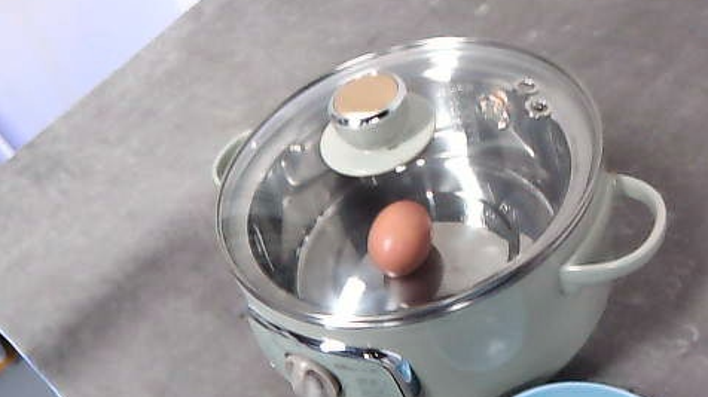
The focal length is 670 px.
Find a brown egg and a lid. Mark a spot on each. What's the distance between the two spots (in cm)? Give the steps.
Brown egg: pixel (400, 231), depth ≈ 43.8 cm
Lid: pixel (473, 130), depth ≈ 44.9 cm
Difference across the image ≈ 8.5 cm
Depth difference = 44.9 - 43.8 = 1.1 cm
Straight-line distance = sqrt(difference across the image^2 + depth difference^2) = sqrt(8.5^2 + 1.1^2) = 8.6 cm
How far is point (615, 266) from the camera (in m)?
0.340
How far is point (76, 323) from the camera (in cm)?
63.1
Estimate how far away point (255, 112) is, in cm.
73.9
